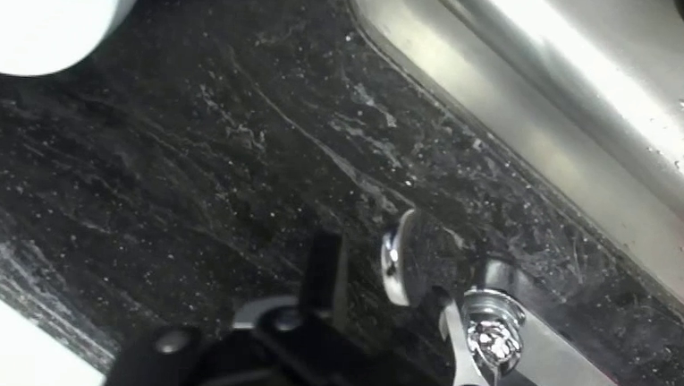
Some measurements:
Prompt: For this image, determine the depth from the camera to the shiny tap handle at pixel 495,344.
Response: 27.6 cm or so.

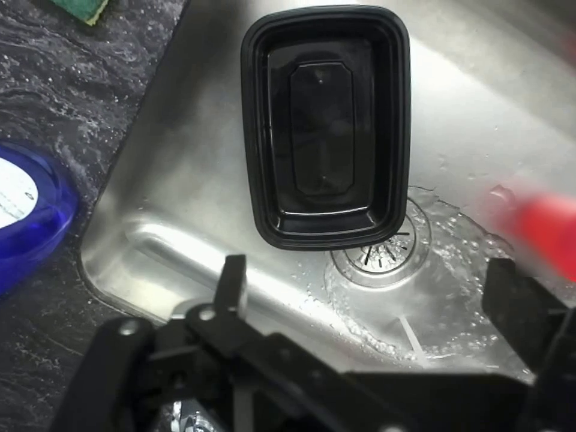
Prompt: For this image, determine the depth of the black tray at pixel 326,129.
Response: 45.3 cm or so.

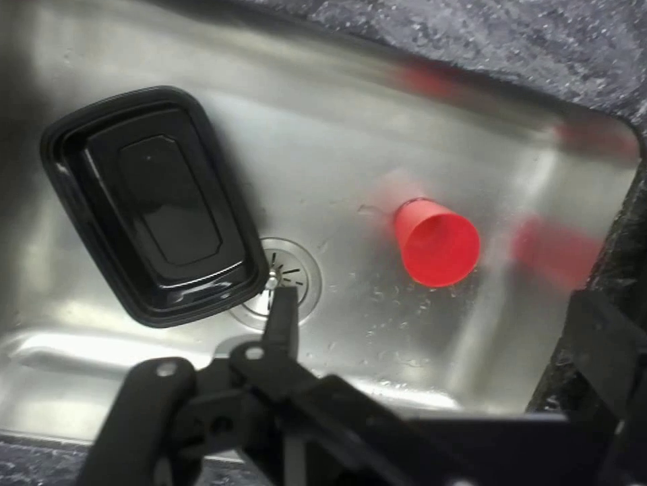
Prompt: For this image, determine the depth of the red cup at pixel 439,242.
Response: 47.1 cm or so.

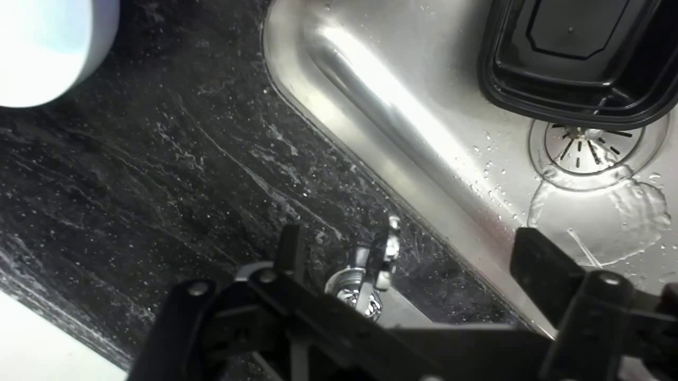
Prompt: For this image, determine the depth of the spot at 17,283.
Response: 18.7 cm or so.

